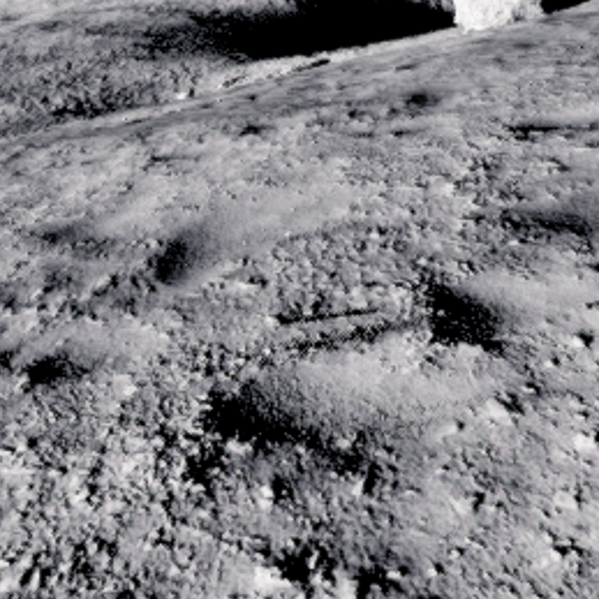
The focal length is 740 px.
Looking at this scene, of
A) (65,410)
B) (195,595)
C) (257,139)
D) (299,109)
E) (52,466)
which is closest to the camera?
(195,595)

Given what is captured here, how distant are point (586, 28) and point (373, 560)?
11661 mm

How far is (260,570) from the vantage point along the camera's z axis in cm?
224

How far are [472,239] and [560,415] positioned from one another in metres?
1.84

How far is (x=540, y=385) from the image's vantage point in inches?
105

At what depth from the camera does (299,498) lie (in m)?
2.49

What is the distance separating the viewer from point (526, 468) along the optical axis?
2.28m

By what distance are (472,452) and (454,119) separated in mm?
5069

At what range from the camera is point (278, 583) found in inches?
85.5

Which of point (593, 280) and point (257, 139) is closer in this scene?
point (593, 280)

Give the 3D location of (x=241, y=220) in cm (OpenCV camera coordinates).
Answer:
(-38, -58, 554)

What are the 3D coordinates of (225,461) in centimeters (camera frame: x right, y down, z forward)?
(-24, 58, 280)

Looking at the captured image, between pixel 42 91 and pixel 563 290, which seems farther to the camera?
pixel 42 91

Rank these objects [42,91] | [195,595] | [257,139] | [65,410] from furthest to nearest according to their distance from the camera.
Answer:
[42,91] > [257,139] > [65,410] > [195,595]

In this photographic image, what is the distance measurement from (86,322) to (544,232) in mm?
2586

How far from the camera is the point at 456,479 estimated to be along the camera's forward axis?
91.9 inches

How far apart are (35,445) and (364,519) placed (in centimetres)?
158

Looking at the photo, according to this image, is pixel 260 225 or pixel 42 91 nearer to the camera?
pixel 260 225

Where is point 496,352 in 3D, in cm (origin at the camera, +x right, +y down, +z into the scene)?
(81, 22, 296)

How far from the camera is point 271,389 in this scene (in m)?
3.18

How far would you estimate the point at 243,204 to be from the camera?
591cm

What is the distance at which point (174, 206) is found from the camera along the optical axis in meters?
6.31

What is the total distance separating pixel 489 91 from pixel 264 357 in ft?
17.5
